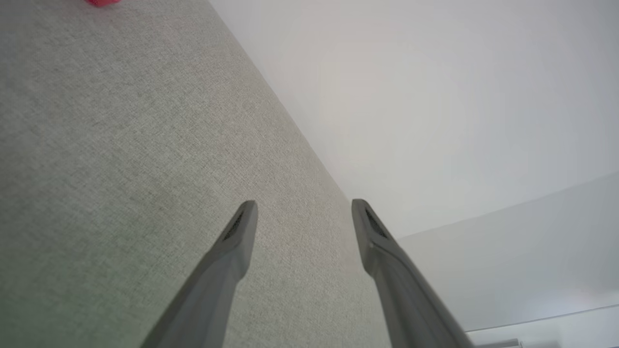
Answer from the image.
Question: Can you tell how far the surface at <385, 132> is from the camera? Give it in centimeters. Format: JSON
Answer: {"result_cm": 57.3}

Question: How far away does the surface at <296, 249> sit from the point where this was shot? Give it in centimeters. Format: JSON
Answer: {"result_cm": 22.9}

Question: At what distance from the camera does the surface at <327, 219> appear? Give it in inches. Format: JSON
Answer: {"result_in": 12.2}

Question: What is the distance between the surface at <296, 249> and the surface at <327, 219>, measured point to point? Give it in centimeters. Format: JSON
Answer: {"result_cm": 8.9}

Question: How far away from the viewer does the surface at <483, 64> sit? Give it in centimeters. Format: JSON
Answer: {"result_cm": 45.8}

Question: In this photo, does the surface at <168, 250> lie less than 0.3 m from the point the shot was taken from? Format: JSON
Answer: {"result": true}

